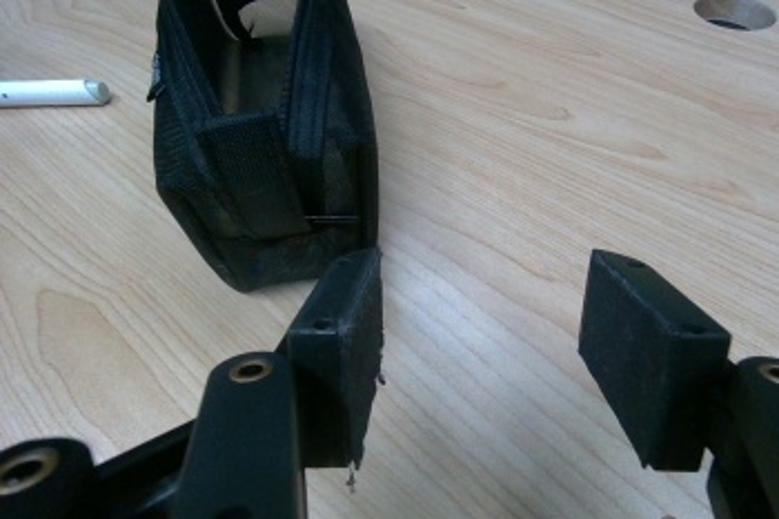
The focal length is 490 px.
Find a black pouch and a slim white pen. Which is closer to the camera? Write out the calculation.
Black pouch: at (263, 116), depth ≈ 11.1 cm
Slim white pen: at (34, 92), depth ≈ 25.2 cm
Depths: 11.1 < 25.2
Closer to the camera: black pouch
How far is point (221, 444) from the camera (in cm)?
5.5
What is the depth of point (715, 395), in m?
0.072
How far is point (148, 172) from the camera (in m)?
0.225
